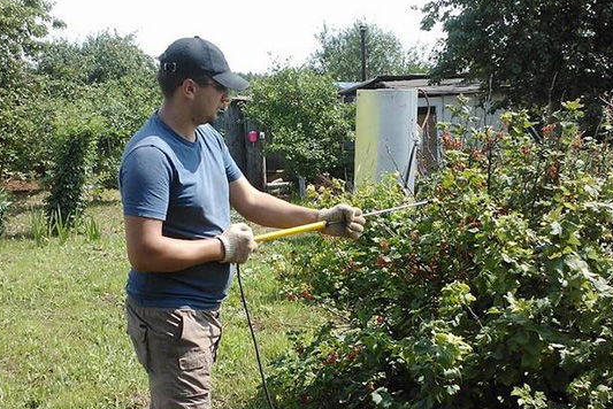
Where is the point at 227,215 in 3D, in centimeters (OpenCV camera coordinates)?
(-31, 4, 276)

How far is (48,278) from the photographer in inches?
279

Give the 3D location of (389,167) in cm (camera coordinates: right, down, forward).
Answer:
(64, -29, 557)

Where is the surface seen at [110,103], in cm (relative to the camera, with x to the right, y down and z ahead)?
(-448, -230, 1634)

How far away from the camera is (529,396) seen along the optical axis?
8.03ft

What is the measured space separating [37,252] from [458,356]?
7.31 meters

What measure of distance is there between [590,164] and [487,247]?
996mm

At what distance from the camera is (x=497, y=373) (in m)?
2.75

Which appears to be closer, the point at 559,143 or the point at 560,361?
the point at 560,361

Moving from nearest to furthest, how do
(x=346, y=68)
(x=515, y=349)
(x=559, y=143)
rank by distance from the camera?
1. (x=515, y=349)
2. (x=559, y=143)
3. (x=346, y=68)

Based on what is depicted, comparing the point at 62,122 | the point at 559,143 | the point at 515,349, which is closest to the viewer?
the point at 515,349

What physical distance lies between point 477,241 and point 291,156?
1133 cm

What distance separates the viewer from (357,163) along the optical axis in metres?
5.89

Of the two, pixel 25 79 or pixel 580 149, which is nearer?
pixel 580 149

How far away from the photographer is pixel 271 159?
17.4 m

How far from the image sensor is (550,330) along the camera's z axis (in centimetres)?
252

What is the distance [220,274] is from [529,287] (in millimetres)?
1198

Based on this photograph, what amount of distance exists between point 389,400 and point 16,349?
3.08 m

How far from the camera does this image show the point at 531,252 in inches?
103

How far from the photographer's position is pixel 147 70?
34.0 meters

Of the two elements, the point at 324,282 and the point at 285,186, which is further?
the point at 285,186

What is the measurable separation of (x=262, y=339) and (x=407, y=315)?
1986mm

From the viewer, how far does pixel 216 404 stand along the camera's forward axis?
3.97 m
